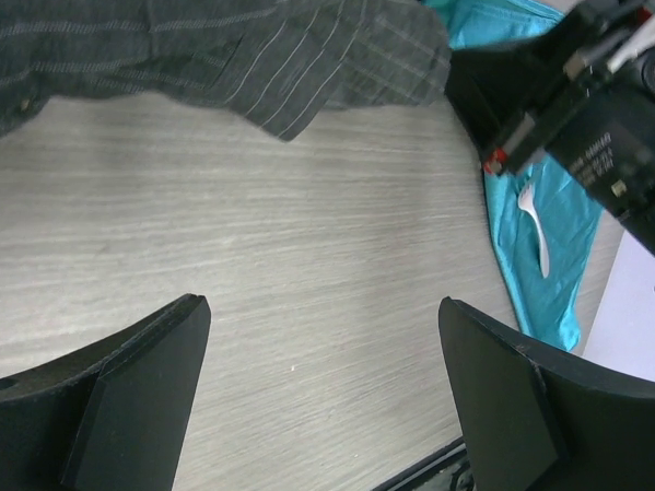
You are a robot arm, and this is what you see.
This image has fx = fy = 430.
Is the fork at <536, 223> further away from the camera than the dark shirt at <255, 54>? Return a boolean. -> True
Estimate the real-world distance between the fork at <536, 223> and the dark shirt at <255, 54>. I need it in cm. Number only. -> 39.4
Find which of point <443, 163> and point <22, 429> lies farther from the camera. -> point <443, 163>
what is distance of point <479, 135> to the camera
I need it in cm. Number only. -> 26.8
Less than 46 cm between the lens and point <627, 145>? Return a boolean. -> True
